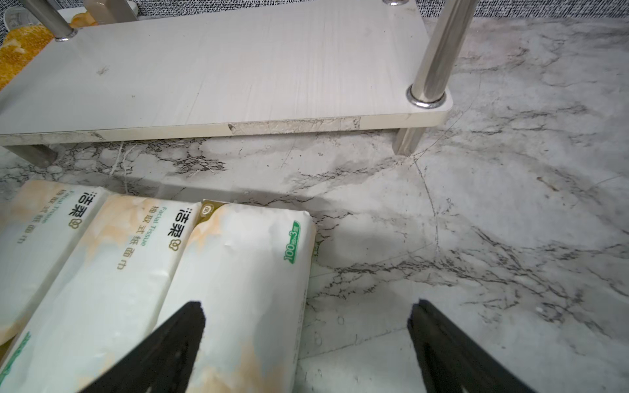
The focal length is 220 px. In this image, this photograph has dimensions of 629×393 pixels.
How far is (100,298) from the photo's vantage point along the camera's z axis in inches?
5.86

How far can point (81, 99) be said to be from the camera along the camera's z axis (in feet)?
0.799

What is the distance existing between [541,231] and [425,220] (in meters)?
0.093

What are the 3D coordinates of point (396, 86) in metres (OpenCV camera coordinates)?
(0.081, -0.087, 0.197)

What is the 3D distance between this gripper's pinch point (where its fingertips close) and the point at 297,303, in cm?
4.7

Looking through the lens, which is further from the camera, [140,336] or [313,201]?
[313,201]

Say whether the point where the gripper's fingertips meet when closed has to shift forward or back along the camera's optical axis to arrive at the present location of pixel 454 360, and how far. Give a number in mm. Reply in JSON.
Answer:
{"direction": "back", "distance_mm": 23}

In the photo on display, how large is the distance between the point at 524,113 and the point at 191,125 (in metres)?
0.357

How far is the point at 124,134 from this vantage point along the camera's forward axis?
0.218 metres

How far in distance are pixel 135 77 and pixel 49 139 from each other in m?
0.104

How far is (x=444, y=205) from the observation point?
0.210 meters

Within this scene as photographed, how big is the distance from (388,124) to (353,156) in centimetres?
6.1

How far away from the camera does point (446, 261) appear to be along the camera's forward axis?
188 millimetres

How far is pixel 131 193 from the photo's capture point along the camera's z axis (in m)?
0.262

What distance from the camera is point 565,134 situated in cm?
23.0

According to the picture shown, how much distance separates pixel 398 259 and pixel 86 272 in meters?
0.242

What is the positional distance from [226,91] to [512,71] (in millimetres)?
351

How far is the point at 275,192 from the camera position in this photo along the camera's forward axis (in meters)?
0.240

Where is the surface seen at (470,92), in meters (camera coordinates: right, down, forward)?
(0.203, -0.113, 0.271)

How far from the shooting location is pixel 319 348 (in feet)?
0.556

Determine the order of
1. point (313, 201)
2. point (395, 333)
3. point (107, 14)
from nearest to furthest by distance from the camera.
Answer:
point (395, 333) < point (313, 201) < point (107, 14)

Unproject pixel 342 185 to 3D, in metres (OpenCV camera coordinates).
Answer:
(0.038, -0.005, 0.234)

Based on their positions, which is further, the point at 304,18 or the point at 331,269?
the point at 304,18

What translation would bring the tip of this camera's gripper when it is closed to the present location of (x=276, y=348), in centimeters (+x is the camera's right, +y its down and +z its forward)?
(-1.8, 3.2, 2.9)

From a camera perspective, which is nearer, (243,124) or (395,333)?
(395,333)

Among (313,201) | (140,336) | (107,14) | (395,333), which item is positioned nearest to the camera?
(140,336)

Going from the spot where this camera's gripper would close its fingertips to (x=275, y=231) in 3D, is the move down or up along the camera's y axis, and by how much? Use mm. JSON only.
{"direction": "up", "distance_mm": 24}
